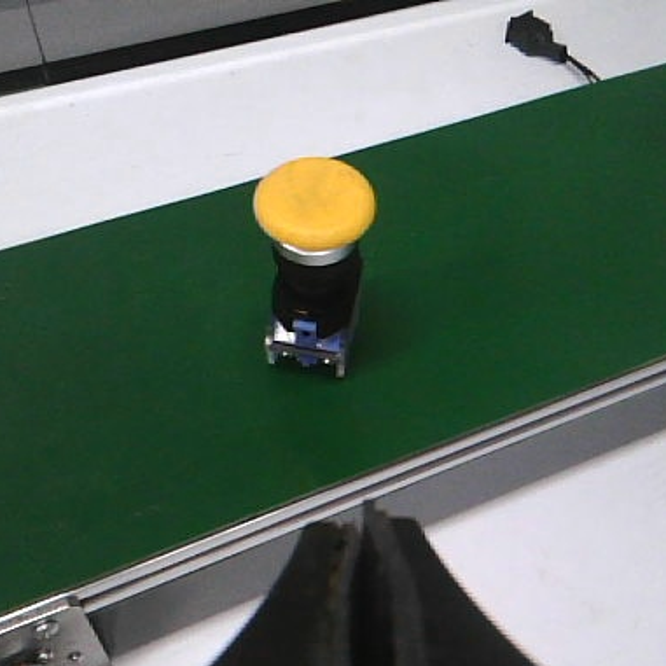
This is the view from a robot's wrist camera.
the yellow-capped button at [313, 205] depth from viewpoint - 26 cm.
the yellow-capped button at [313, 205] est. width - 4 cm.
